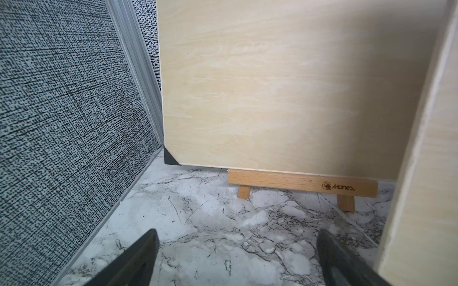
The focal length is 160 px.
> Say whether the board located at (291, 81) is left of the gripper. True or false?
False
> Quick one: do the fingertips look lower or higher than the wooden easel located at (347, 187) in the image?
Lower
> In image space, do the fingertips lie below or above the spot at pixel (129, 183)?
Below
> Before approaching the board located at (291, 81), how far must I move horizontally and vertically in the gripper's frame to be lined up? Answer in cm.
7.8 centimeters to the right; 6.3 centimeters up
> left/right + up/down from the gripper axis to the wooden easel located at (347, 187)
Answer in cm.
14.6 centimeters to the right; 5.0 centimeters down
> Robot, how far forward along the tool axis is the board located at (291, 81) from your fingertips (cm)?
16.7 centimeters
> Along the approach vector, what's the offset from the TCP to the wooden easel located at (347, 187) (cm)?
9.9 centimeters
